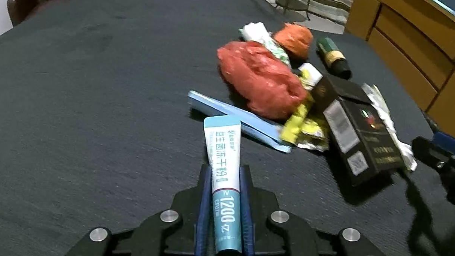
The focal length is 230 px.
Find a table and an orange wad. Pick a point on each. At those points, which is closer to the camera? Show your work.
Table: pixel (75, 98), depth ≈ 18.5 cm
Orange wad: pixel (293, 39), depth ≈ 22.6 cm
Depths: 18.5 < 22.6
Answer: table
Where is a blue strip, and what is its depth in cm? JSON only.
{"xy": [263, 127], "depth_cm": 17.0}
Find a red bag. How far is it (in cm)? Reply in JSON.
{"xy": [259, 78], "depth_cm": 17.1}
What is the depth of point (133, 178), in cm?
14.0
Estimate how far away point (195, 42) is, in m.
0.260
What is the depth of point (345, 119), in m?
0.144
